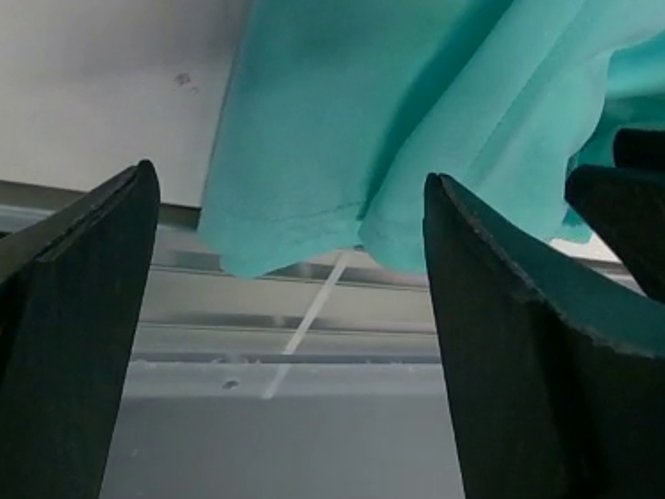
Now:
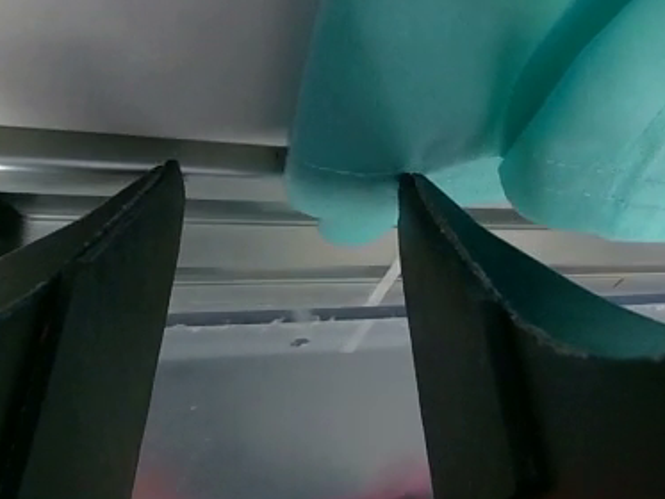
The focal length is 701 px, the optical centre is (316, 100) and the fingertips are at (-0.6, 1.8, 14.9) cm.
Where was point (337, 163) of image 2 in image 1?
[245, 212]
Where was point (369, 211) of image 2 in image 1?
[268, 256]
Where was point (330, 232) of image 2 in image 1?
[243, 274]
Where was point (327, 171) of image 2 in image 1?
[236, 220]
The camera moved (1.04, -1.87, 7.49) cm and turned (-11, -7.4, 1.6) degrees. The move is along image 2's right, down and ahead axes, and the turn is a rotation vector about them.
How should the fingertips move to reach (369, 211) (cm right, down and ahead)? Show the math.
In image 1: (268, 256)
Lens distortion: small
With the camera's turn undone = (268, 256) rotated by (11, 7.4, -1.6) degrees = (361, 119)
Disparity in y = 119 − 211 = -92 px
Pixels from centre = 119 − 100 = 19 px
Depth = (focal length × move down − pixels from centre × move ahead) ÷ disparity = (701 × (-1.87) − 19 × 7.49) ÷ (-92) = (-1310.87 − 142.31) ÷ (-92) = -1453.18 ÷ (-92) = 15.8 cm
Right of the camera = (x − centre x) × depth ÷ focal length = (369 − 316) × 15.8 ÷ 701 = 1.2 cm
Down from the camera = (y − centre y) × depth ÷ focal length = (211 − 100) × 15.8 ÷ 701 = 2.5 cm
From the fingertips = (right, down, depth) − fingertips = (1.2, 2.5, 15.8) − (-0.6, 1.8, 14.9) = (1.8, 0.7, 0.9) cm
Would the fingertips close on that exact spot? maybe
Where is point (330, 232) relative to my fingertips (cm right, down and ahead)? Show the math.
In image 1: (243, 274)
Lens distortion: small
With the camera's turn undone = (243, 274) rotated by (11, 7.4, -1.6) degrees = (338, 136)
Disparity in y = 136 − 232 = -96 px
Pixels from centre = 136 − 100 = 36 px
Depth = (focal length × move down − pixels from centre × move ahead) ÷ disparity = (701 × (-1.87) − 36 × 7.49) ÷ (-96) = (-1310.87 − 269.64) ÷ (-96) = -1580.51 ÷ (-96) = 16.5 cm
Right of the camera = (x − centre x) × depth ÷ focal length = (330 − 316) × 16.5 ÷ 701 = 0.3 cm
Down from the camera = (y − centre y) × depth ÷ focal length = (232 − 100) × 16.5 ÷ 701 = 3.1 cm
From the fingertips = (right, down, depth) − fingertips = (0.3, 3.1, 16.5) − (-0.6, 1.8, 14.9) = (0.9, 1.3, 1.6) cm
Would the fingertips close on that exact spot? no
